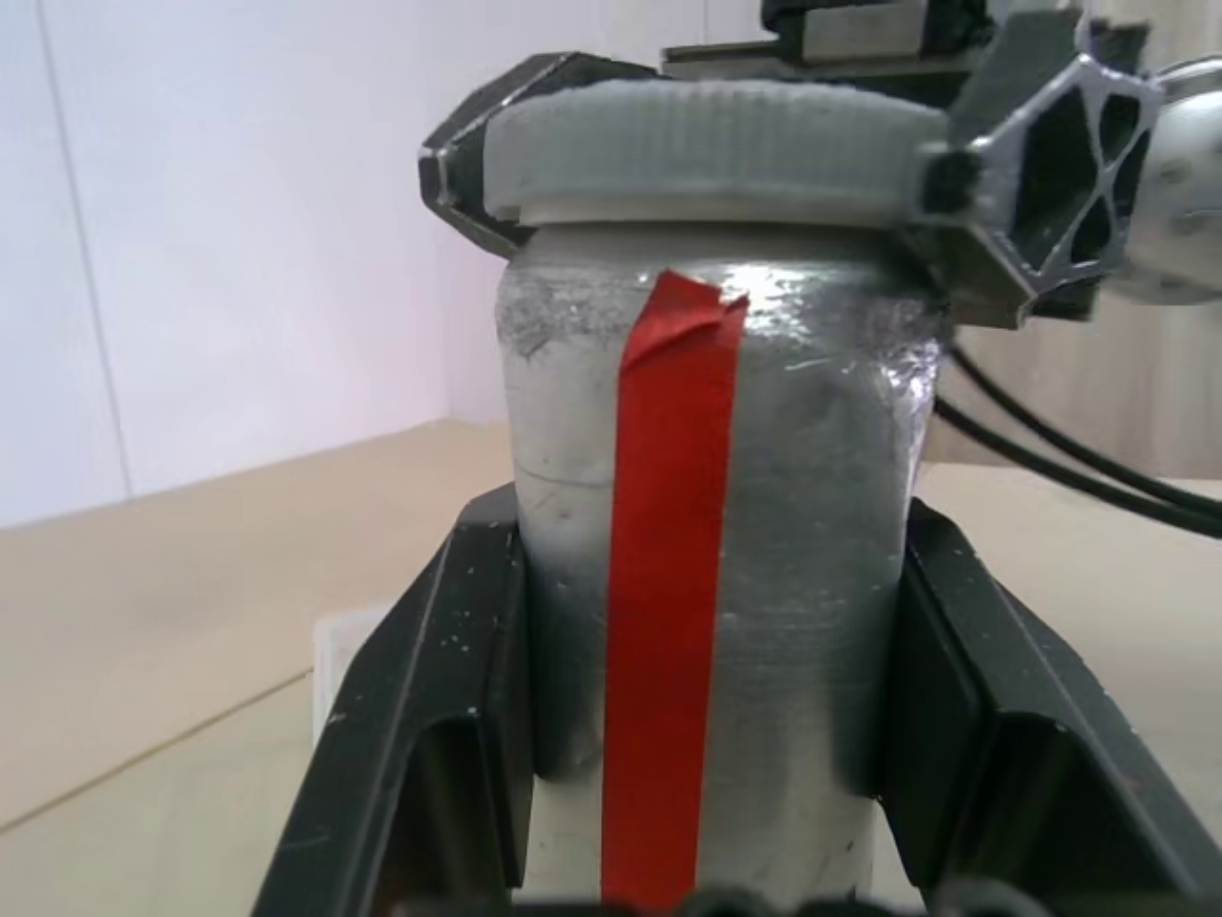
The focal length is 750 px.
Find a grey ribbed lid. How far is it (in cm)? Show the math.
Position in the image: (659, 148)
Opposite edges: (485, 152), (913, 152)
Span in pixels = 913 - 485 = 428 px
True span ≈ 3.6 cm
Distance from the camera = focal length × true span / span in pixels = 750 × 3.6 / 428 = 6.3 cm
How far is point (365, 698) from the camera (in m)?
0.062
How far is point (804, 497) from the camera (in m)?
0.064
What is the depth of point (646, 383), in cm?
6.3
